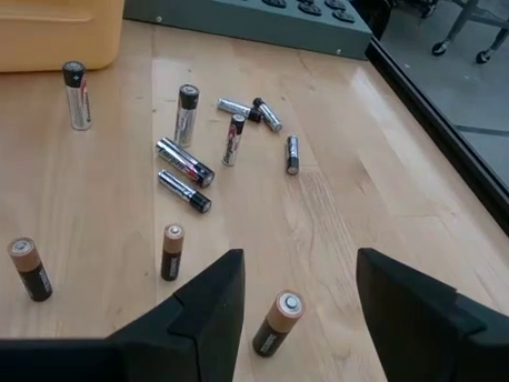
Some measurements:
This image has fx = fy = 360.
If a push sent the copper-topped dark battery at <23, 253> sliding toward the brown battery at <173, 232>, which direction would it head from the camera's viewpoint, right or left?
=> Right.
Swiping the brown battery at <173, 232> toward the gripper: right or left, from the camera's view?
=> Right.
